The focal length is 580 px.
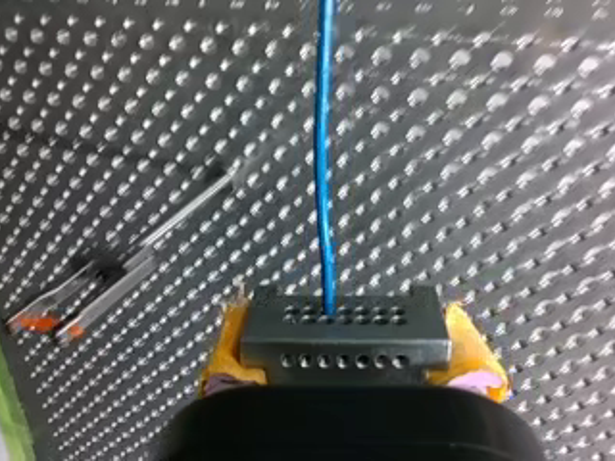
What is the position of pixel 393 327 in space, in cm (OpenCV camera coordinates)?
(1.7, 1.9, 11.2)

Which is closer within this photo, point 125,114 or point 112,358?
point 125,114

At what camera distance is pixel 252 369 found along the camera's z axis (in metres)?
0.114

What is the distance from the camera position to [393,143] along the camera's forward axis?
0.320m

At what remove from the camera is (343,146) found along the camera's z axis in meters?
0.332

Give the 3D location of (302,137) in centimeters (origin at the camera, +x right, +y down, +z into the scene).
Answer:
(-0.3, -5.4, 34.0)

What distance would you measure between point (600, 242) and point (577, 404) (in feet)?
0.381

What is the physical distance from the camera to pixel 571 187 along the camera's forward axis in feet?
0.972

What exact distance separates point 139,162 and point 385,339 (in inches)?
12.46

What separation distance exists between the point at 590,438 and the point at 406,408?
351 mm

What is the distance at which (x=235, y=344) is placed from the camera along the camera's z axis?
12.1 cm

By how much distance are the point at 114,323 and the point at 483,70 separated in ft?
1.141

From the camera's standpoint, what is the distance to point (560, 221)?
308 mm

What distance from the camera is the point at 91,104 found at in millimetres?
382

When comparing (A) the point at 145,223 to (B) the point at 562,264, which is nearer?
(B) the point at 562,264

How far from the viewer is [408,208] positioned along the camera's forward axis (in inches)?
13.18

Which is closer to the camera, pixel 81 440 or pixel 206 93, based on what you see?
pixel 206 93
